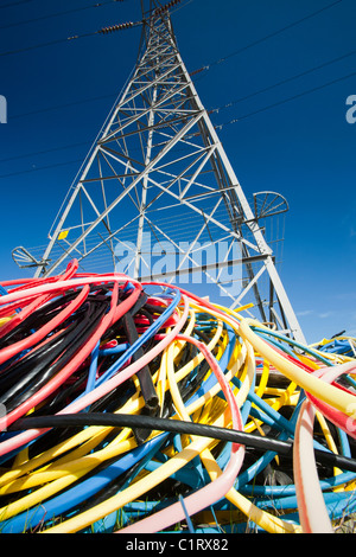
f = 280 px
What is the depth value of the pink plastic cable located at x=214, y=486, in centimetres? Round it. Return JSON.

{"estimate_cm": 71}

